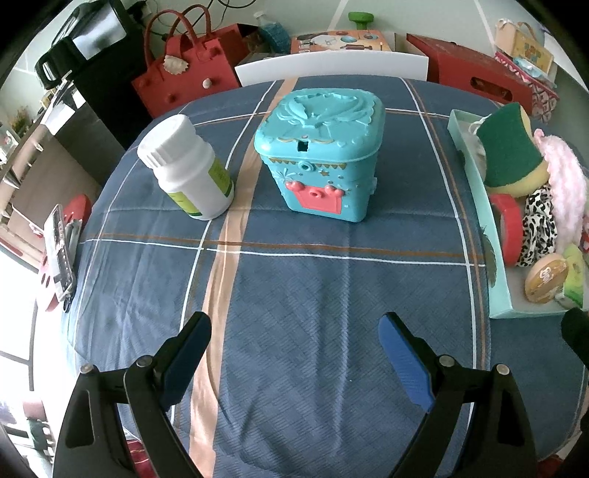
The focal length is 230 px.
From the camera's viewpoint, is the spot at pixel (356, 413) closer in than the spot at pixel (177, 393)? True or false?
False.
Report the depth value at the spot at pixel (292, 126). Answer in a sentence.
The spot at pixel (292, 126) sits 12.5 cm from the camera.
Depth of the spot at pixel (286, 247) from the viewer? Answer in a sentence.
The photo places the spot at pixel (286, 247) at a depth of 18.4 cm.
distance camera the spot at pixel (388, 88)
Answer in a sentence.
The photo places the spot at pixel (388, 88) at a depth of 26.8 cm.
